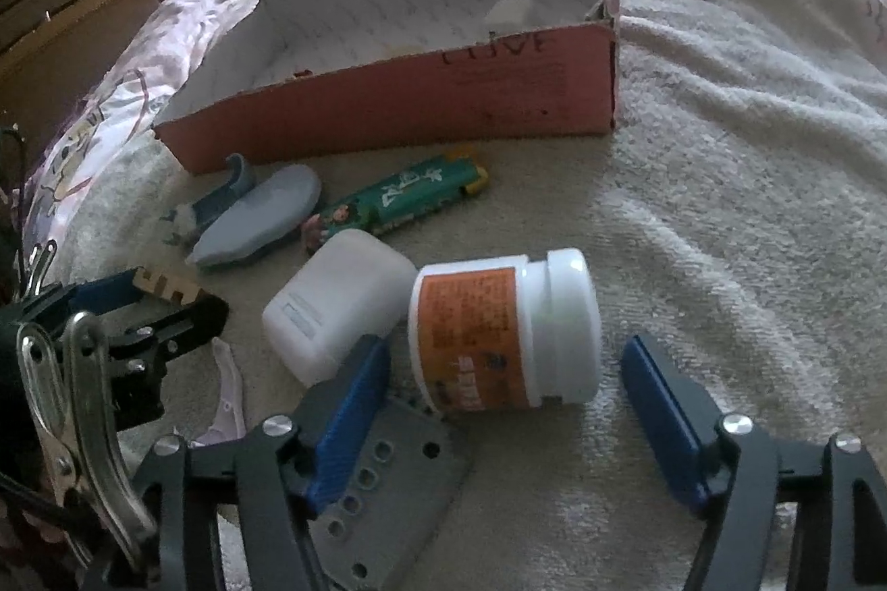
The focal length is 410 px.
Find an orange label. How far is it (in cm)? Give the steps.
Position in the image: (470, 332)
Edges: (418, 347), (519, 336)
Size in pixels = sqrt((519 - 418)^2 + (347 - 336)^2) = 102 px
Actual size ≈ 2.3 cm
Depth = focal length * actual size / size in pixels = 410 * 2.3 / 102 = 9.2 cm
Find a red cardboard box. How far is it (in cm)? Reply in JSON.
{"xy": [364, 45], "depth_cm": 26.6}
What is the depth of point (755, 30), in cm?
20.8
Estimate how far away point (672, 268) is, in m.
0.126
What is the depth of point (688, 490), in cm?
6.2
